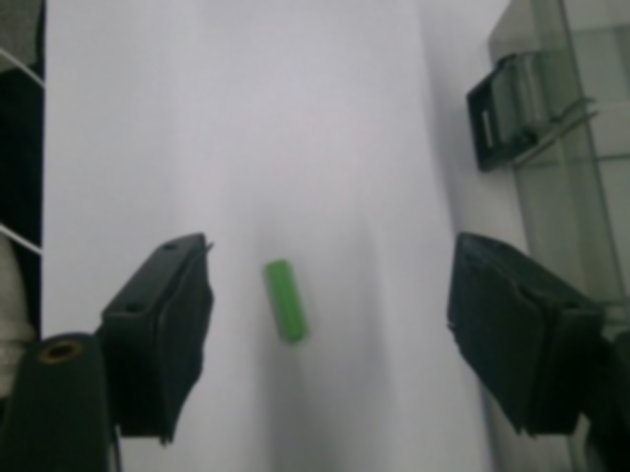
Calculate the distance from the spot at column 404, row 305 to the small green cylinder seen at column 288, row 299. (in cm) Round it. 4
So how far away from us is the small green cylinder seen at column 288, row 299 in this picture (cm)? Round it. 13
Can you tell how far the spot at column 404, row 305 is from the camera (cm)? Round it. 14
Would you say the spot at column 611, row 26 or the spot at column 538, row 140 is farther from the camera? spot at column 611, row 26
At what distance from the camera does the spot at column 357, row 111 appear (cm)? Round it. 15
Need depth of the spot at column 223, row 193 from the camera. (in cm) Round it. 14
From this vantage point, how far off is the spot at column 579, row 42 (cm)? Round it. 15
